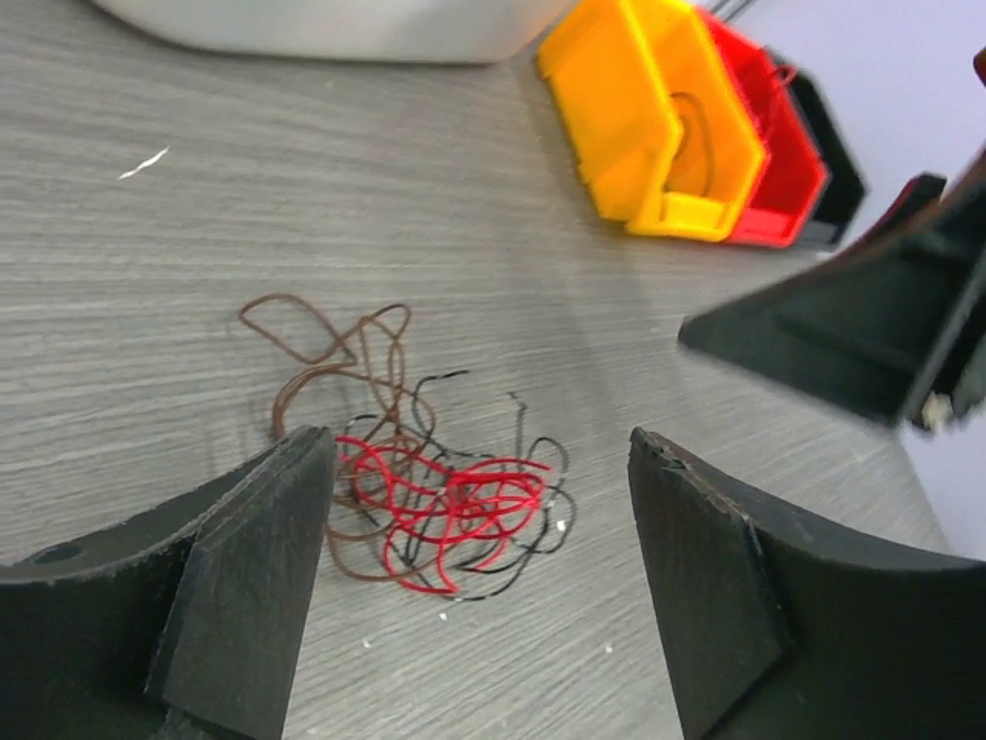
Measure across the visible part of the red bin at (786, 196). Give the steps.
Actual size ≈ 18.1 cm
Edge pixels: (758, 46), (781, 247)
Size in the image = √((781 - 758)² + (247 - 46)²) = 202 px
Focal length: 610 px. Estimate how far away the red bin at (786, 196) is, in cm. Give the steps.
Distance = focal length · actual size / size in the image = 610 · 18.1 / 202 = 54.7 cm
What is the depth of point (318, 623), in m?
0.211
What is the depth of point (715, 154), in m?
0.450
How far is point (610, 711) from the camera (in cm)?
27.5
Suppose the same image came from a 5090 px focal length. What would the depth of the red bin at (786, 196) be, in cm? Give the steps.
Distance = focal length · actual size / size in the image = 5090 · 18.1 / 202 = 456.1 cm
